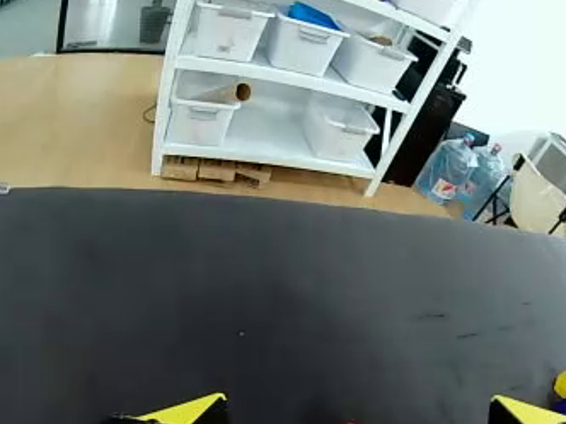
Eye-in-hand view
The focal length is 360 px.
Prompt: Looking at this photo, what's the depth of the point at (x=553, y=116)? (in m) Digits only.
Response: 2.40

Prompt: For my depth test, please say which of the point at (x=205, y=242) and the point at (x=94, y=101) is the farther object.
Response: point at (x=94, y=101)

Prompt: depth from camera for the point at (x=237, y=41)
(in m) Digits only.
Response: 1.32

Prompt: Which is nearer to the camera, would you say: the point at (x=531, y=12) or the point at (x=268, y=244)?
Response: point at (x=268, y=244)

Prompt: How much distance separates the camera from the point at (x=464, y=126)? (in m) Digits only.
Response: 2.29

